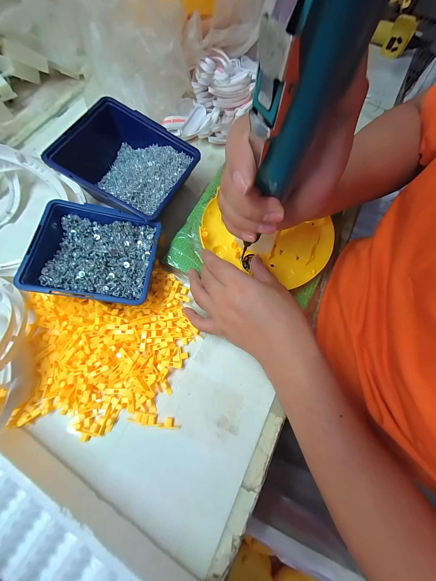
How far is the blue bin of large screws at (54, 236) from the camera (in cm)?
25.6
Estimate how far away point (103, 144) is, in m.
0.26
